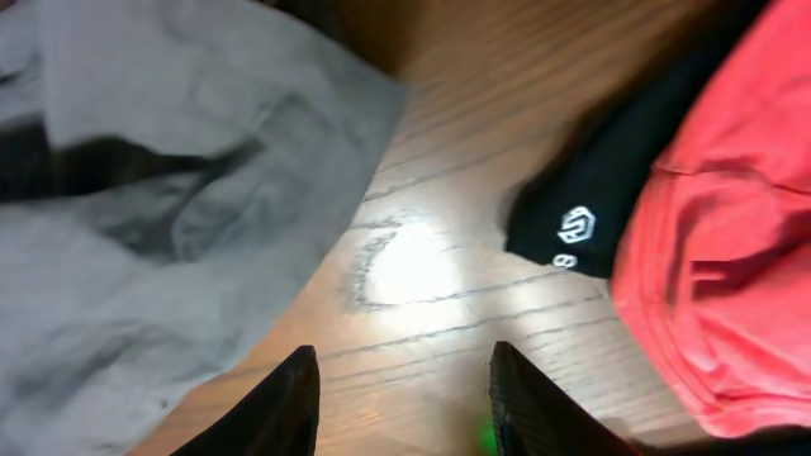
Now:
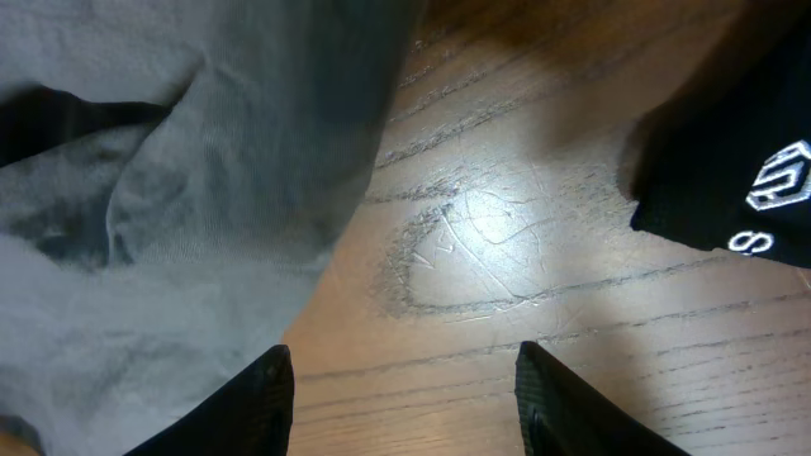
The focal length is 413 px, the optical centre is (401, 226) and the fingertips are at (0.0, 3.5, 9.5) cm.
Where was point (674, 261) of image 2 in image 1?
[530, 274]
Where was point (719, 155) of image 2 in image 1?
[546, 210]
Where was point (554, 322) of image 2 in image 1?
[461, 316]
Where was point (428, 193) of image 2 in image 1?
[381, 224]
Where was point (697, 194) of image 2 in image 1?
[536, 232]
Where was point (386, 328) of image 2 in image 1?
[343, 322]
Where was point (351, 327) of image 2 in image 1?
[317, 321]
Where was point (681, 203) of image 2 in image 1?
[528, 237]
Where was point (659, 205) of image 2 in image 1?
[518, 238]
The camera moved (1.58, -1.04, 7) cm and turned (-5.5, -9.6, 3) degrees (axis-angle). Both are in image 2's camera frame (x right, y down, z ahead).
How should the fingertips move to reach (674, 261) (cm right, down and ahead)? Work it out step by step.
Same point in image 1: (530, 274)
Lens distortion: small
Corrected for the turn = (530, 274) rotated by (5.5, 9.6, -3) degrees = (611, 227)
Parallax in x = 611 − 674 = -63 px
Pixels from centre = 611 − 401 = 210 px
Depth = (focal length × move right − pixels from centre × move ahead) / parallax = (413 × 1.58 − 210 × 7) / (-63) = (652.54 − 1470) / (-63) = -817.46 / (-63) = 13.0 cm
Right of the camera = (x − centre x) × depth / focal length = (674 − 401) × 13.0 / 413 = 8.6 cm
Down from the camera = (y − centre y) × depth / focal length = (261 − 226) × 13.0 / 413 = 1.1 cm
Offset = (right, down, depth) − fingertips = (8.6, 1.1, 13.0) − (0.0, 3.5, 9.5) = (8.6, -2.4, 3.5) cm
Between the fingers? no
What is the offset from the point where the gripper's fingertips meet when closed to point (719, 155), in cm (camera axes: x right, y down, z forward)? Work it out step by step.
Same point in image 1: (546, 210)
Lens distortion: small
Corrected for the turn = (546, 210) rotated by (5.5, 9.6, -3) degrees = (629, 157)
Parallax in x = 629 − 719 = -90 px
Pixels from centre = 629 − 401 = 228 px
Depth = (focal length × move right − pixels from centre × move ahead) / parallax = (413 × 1.58 − 228 × 7) / (-90) = (652.54 − 1596) / (-90) = -943.46 / (-90) = 10.5 cm
Right of the camera = (x − centre x) × depth / focal length = (719 − 401) × 10.5 / 413 = 8.1 cm
Down from the camera = (y − centre y) × depth / focal length = (155 − 226) × 10.5 / 413 = -1.8 cm
Offset = (right, down, depth) − fingertips = (8.1, -1.8, 10.5) − (0.0, 3.5, 9.5) = (8.1, -5.3, 1.0) cm
Between the fingers? no
